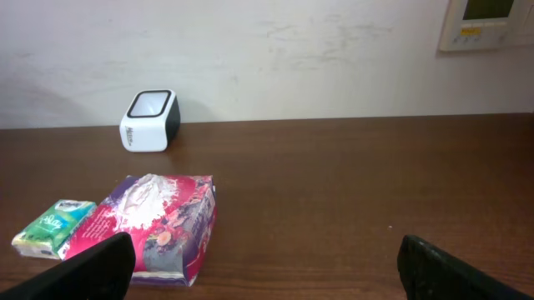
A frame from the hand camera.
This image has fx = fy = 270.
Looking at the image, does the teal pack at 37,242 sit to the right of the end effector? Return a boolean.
False
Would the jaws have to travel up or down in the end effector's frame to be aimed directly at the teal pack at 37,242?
Down
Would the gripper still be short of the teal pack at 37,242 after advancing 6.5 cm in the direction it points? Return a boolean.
True
